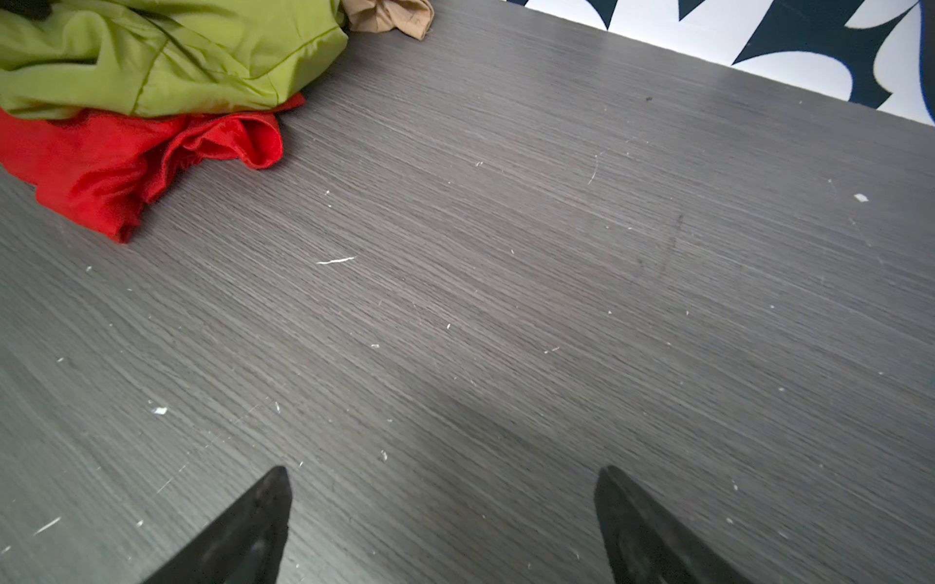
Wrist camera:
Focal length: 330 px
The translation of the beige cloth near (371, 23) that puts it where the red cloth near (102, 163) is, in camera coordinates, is 14.5 centimetres left, 17.2 centimetres down and 11.4 centimetres back.
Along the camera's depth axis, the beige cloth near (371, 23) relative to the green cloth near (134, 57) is farther.
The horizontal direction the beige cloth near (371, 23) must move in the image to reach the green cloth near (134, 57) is left.
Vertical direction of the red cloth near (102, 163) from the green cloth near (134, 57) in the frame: down
